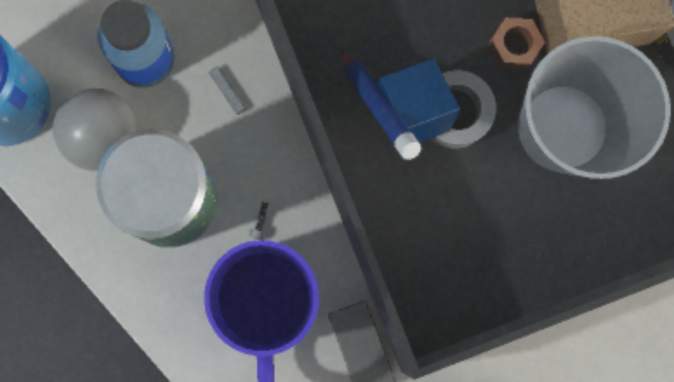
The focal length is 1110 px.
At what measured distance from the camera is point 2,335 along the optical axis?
54.97 inches

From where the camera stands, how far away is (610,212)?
78.9 centimetres

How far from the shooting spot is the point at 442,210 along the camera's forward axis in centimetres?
78.3

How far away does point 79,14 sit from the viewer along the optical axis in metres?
0.786

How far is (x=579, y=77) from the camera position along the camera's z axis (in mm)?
773

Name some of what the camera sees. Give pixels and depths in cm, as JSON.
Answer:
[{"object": "mug", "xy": [261, 304], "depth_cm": 76.9}, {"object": "ball", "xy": [91, 125], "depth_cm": 72.2}]

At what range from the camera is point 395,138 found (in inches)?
27.68

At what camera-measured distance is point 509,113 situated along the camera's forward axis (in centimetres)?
79.2

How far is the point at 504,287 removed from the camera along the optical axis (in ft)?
2.558
